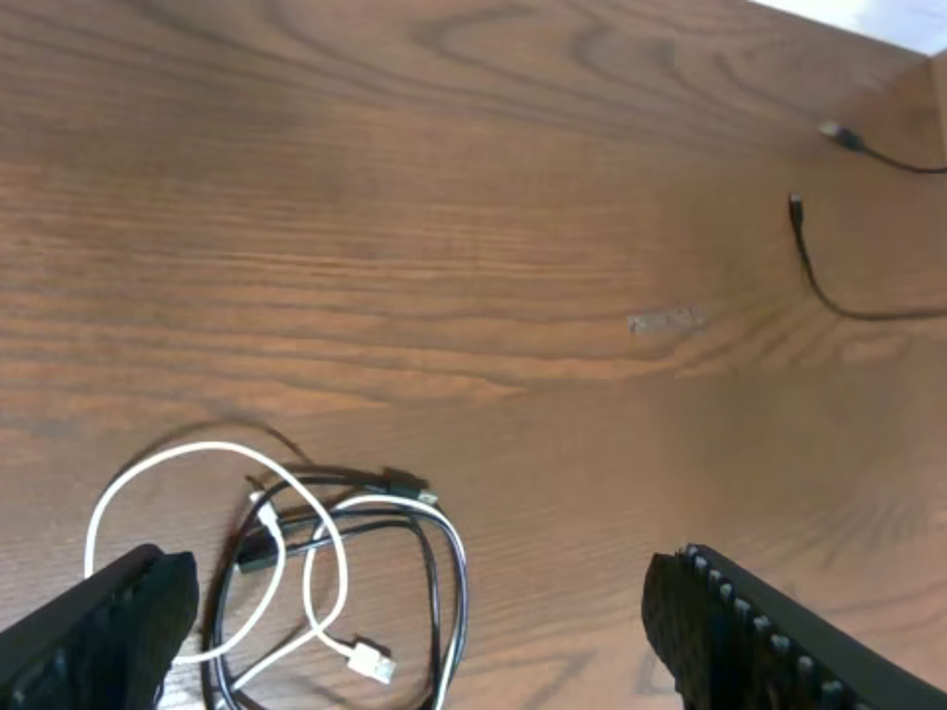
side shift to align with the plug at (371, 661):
Left: 3.1cm.
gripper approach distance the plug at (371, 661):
17.8cm.
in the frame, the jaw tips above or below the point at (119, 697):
Above.
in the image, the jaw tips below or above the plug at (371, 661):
Above.
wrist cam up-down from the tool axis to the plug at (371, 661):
Down: 24.3cm.
